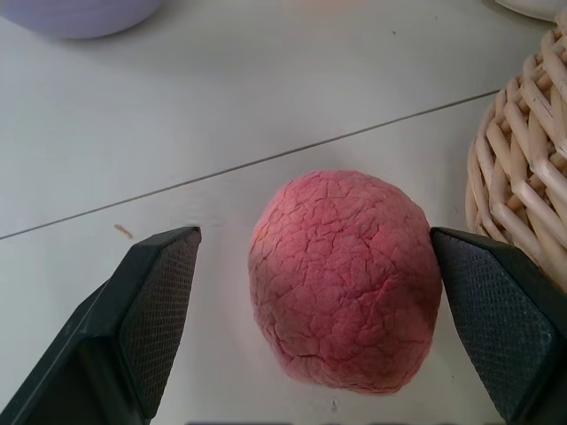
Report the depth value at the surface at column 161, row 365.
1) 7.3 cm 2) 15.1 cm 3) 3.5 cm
1
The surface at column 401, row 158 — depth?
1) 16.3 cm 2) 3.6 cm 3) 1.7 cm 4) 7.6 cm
1
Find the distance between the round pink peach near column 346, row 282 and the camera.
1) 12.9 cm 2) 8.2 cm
2
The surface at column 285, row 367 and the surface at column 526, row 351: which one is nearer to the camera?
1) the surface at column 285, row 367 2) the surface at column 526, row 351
2
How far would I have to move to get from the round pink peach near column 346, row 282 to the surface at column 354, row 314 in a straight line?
0.7 cm
